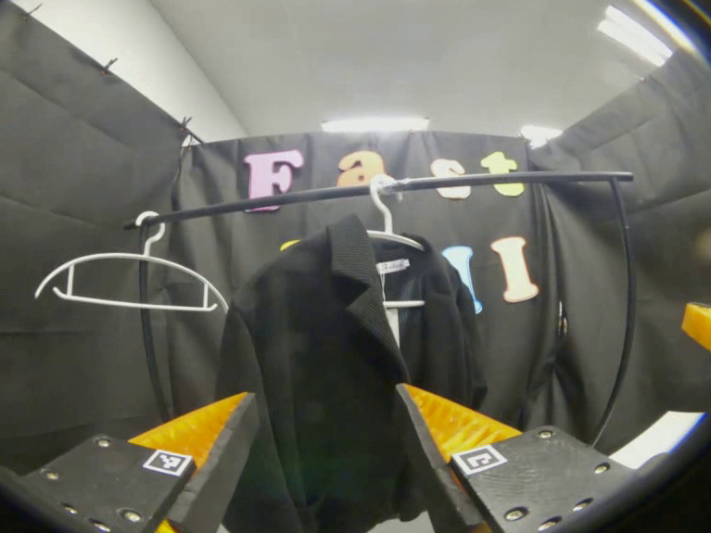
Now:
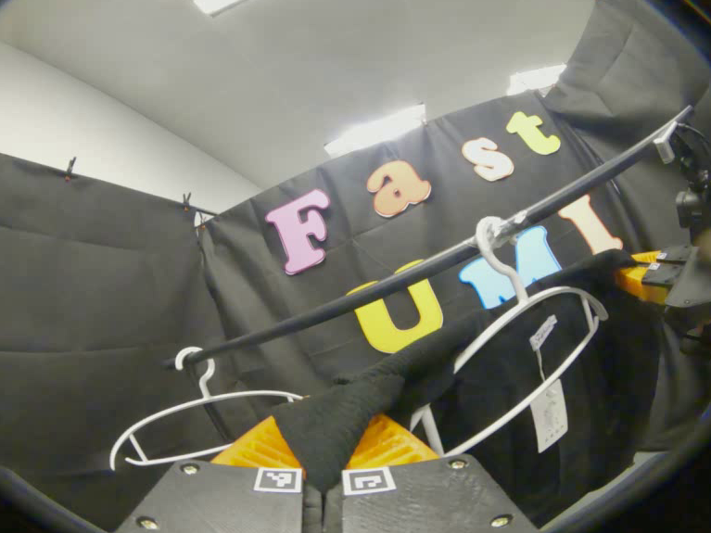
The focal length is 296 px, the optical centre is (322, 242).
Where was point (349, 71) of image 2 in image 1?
[379, 67]
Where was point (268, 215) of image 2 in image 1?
[247, 157]
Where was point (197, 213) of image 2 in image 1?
[189, 136]
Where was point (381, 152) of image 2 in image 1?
[364, 141]
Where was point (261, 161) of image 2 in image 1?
[260, 115]
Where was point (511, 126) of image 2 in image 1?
[486, 161]
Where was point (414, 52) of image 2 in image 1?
[446, 73]
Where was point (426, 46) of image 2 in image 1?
[459, 72]
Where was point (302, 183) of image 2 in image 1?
[287, 141]
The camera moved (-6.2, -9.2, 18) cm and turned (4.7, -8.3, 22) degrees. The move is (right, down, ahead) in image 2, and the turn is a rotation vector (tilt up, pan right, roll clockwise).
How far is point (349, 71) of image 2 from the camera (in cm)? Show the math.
Match in image 1: (379, 67)
Lens distortion: too large to triangulate
Depth by eye: about 201.7 cm
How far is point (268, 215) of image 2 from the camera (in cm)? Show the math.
Match in image 1: (247, 157)
Lens distortion: too large to triangulate
Depth by eye: about 132.7 cm
